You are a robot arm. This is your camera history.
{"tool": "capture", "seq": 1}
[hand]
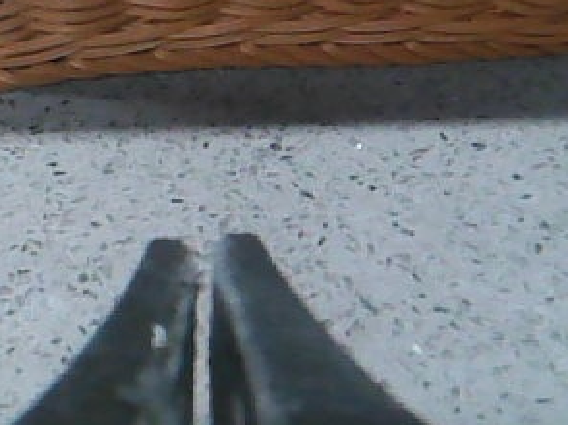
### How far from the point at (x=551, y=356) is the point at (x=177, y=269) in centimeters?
9.7 cm

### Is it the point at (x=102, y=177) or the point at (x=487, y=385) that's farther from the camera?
The point at (x=102, y=177)

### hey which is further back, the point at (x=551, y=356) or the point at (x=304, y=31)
The point at (x=304, y=31)

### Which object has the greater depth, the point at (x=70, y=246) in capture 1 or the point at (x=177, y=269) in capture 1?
The point at (x=70, y=246) in capture 1

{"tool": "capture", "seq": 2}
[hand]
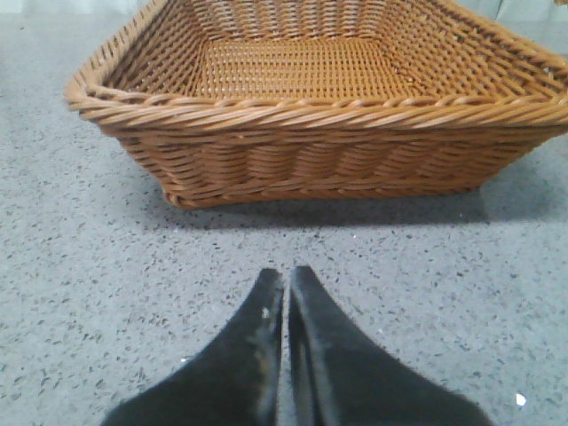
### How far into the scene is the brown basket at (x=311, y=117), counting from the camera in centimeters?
17.4 cm

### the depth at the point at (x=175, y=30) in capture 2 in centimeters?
35.8 cm

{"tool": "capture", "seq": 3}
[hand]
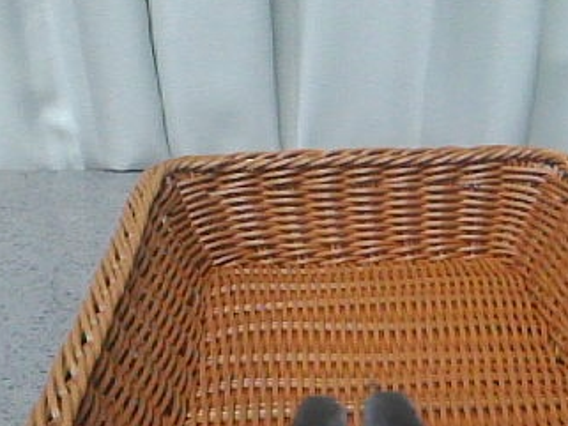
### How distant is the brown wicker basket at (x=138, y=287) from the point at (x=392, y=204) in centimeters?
16.8 cm

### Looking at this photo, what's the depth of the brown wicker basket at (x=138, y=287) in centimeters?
38.5 cm

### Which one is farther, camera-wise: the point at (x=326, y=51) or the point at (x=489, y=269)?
The point at (x=326, y=51)

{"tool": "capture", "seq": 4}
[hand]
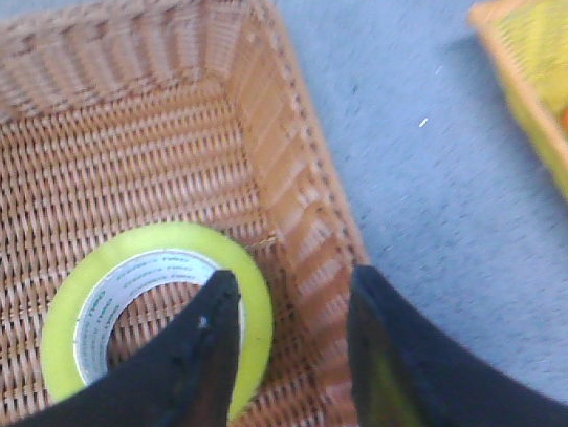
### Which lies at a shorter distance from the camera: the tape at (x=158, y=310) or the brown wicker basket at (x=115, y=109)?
The tape

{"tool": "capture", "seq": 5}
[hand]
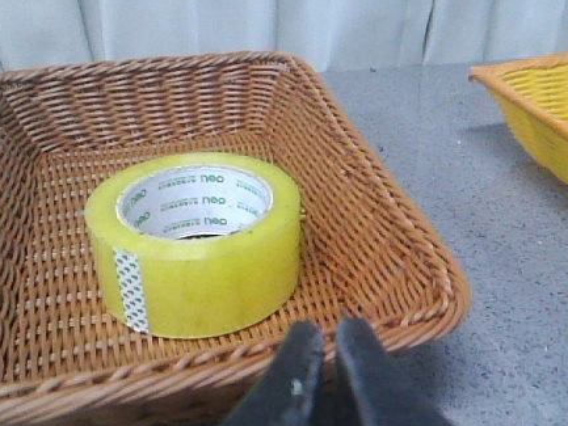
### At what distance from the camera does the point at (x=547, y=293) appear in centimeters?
37.8 cm

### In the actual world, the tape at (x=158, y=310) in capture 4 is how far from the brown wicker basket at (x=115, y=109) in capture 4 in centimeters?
14.3 cm

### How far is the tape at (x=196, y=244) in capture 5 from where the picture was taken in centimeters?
30.9 cm

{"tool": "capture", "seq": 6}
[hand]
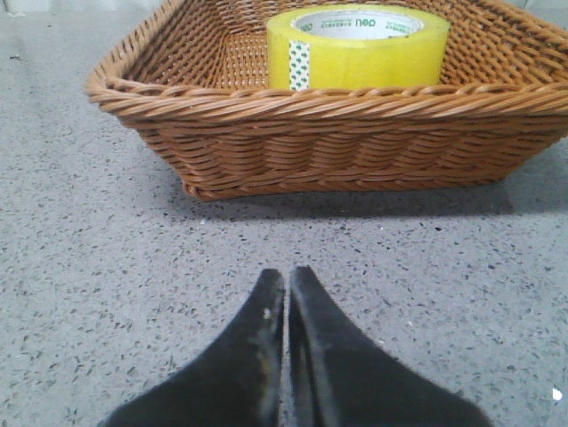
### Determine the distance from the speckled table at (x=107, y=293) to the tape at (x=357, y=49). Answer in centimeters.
17.0 cm

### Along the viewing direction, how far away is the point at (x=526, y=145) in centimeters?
20.2 cm

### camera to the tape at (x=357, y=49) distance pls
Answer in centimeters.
23.3 cm

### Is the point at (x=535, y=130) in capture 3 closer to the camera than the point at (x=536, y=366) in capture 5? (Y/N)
N

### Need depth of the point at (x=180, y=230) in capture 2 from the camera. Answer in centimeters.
21.7 cm

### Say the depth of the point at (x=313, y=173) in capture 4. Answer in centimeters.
29.3 cm

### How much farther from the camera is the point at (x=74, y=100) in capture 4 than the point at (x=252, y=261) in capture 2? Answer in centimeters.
15.5 cm

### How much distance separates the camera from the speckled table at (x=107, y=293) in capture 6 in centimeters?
18.2 cm

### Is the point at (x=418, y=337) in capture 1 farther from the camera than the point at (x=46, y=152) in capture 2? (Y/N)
N

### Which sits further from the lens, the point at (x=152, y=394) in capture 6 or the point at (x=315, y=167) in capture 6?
The point at (x=315, y=167) in capture 6

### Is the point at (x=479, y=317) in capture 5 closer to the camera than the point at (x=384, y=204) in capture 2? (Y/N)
N

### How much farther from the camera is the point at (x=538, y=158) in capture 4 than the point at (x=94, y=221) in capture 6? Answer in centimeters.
15.0 cm

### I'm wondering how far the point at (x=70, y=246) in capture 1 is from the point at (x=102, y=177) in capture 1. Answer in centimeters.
2.1 cm

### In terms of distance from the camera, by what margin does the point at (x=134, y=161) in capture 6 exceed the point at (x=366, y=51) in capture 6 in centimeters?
3.6 cm

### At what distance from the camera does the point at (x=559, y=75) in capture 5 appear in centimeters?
52.7 cm

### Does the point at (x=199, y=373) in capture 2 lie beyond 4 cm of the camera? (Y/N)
Y

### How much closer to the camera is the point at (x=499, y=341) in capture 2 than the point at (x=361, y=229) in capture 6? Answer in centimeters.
4.8 cm

